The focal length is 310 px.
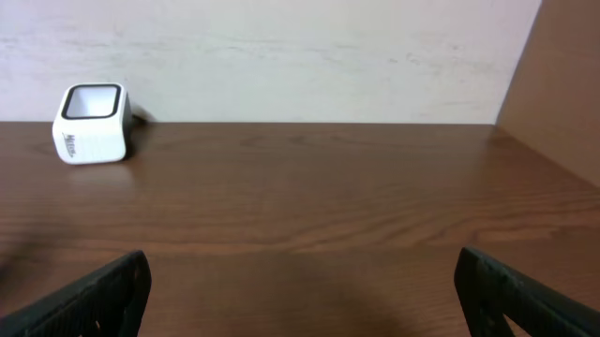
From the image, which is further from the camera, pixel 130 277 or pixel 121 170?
pixel 121 170

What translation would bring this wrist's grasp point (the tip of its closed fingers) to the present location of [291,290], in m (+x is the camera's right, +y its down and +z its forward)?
(-0.005, 0.078, 0.181)

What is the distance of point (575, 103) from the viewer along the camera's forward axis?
19.45 inches

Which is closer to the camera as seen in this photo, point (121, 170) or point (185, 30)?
point (121, 170)

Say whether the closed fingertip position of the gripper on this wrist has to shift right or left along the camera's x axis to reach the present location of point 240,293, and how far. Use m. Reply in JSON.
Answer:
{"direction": "left", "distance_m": 0.050}

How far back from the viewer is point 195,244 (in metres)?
0.32

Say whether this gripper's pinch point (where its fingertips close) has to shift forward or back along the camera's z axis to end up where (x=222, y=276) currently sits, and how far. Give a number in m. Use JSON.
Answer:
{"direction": "forward", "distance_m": 0.191}

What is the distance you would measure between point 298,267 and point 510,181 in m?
0.38

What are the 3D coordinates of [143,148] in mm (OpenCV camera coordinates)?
(-251, -31, 496)

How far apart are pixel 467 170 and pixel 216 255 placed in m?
0.40

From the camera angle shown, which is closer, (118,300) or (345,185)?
(118,300)

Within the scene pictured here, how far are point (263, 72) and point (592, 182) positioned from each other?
0.56 meters

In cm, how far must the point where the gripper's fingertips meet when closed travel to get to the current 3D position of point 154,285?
23.1

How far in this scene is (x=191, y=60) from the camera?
0.54 meters

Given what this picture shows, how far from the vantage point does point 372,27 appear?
0.54 meters

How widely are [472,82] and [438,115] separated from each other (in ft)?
0.29

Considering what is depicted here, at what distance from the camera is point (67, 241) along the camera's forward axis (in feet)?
1.03

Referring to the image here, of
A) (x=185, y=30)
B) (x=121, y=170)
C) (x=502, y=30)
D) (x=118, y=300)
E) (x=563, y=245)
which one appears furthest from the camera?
(x=502, y=30)

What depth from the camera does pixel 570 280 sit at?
0.30 m

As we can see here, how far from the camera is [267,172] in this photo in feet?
1.48

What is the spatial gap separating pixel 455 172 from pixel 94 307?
502 mm

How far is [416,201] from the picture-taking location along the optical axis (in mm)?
405

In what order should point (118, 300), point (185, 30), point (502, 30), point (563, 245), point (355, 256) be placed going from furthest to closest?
1. point (502, 30)
2. point (185, 30)
3. point (563, 245)
4. point (355, 256)
5. point (118, 300)

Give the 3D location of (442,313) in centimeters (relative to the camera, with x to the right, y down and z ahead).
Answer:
(12.7, 12.7, 26.3)

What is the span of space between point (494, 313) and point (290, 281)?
222 mm

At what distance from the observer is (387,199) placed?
0.40m

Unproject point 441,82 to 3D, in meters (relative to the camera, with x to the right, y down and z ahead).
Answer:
(0.288, -0.169, 0.606)
